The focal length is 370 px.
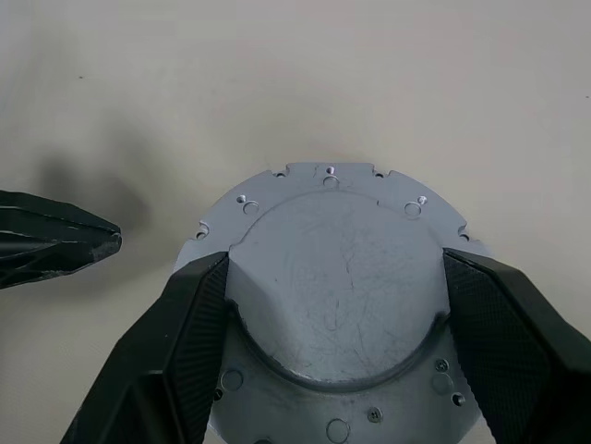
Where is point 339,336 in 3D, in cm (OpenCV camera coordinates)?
(1.1, 2.6, 8.4)

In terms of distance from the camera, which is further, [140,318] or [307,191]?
[307,191]

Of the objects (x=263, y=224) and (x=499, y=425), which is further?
(x=263, y=224)

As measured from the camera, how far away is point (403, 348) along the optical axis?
8.3cm

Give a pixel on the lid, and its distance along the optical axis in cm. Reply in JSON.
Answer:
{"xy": [334, 268], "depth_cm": 9.2}

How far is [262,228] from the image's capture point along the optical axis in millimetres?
99

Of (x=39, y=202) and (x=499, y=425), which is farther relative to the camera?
(x=39, y=202)

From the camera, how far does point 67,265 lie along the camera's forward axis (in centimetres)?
9.8

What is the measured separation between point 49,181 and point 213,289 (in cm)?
12.8

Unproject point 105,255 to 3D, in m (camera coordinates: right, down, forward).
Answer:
(-0.051, 0.009, 0.097)

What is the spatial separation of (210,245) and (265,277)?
19mm

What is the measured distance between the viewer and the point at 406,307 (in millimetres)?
88

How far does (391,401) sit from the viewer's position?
3.11 inches

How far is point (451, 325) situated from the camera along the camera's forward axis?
87mm

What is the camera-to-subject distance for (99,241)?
0.095 meters

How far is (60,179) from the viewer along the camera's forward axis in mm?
163

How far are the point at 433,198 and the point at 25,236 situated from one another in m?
0.111

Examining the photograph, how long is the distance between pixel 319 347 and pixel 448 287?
0.035m
